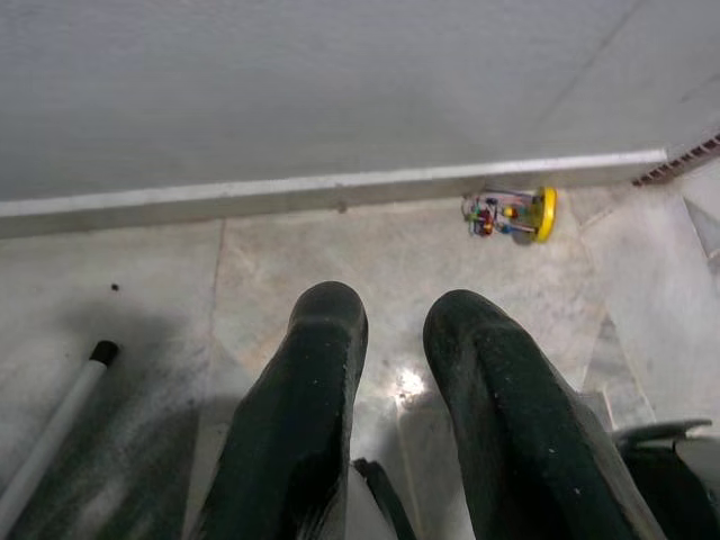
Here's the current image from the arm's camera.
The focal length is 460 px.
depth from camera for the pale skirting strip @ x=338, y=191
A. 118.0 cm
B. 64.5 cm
B
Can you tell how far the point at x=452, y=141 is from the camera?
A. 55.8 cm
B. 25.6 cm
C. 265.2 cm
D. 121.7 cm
A
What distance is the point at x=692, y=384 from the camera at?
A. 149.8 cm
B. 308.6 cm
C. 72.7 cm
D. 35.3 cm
C
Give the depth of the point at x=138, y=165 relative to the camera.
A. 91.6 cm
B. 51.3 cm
B
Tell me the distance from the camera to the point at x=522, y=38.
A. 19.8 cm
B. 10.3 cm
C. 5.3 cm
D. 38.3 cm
D
